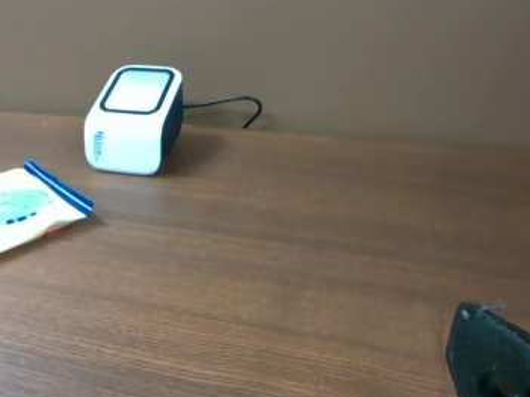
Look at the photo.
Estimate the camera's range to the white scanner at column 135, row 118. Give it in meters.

~0.519 m

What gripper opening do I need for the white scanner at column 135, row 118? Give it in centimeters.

~10.5 cm

